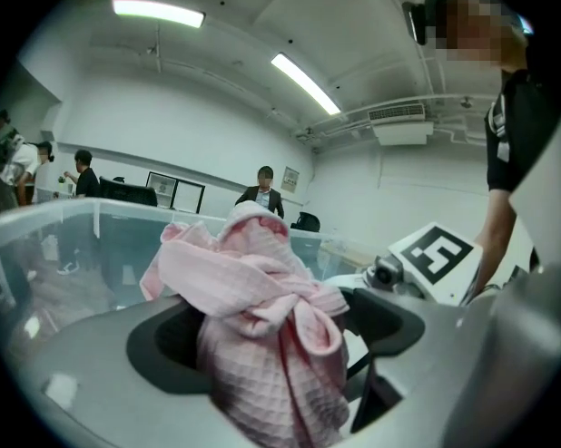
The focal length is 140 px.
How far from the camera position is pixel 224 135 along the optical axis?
2.15 metres

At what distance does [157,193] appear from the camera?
4.912 feet

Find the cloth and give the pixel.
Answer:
(261,327)

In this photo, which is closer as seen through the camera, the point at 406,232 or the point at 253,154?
the point at 406,232

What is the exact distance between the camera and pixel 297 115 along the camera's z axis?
7.771 feet

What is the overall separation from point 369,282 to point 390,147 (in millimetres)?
3166

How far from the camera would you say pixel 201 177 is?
2194 mm

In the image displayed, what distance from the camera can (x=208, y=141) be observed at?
2026mm

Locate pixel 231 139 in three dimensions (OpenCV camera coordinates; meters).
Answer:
(-0.923, -1.575, 2.223)

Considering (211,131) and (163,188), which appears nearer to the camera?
(163,188)

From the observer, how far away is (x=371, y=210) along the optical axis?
7.376 ft

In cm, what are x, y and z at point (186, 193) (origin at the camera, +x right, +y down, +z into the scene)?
(-129.4, -41.7, 165.4)

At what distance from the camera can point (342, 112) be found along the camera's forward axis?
6.049 feet

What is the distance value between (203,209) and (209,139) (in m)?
1.27

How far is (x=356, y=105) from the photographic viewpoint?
1820 millimetres

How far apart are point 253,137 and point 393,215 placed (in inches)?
117.39

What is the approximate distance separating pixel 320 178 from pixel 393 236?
6.914 feet

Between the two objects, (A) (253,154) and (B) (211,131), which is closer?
(B) (211,131)
